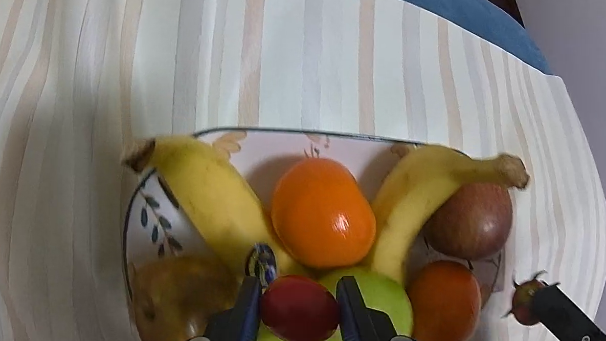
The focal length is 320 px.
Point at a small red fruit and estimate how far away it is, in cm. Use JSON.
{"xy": [298, 308], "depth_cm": 10.9}
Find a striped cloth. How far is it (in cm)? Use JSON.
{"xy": [88, 22], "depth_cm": 12.3}
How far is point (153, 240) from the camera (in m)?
0.173
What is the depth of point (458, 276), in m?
0.178
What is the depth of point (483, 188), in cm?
16.8
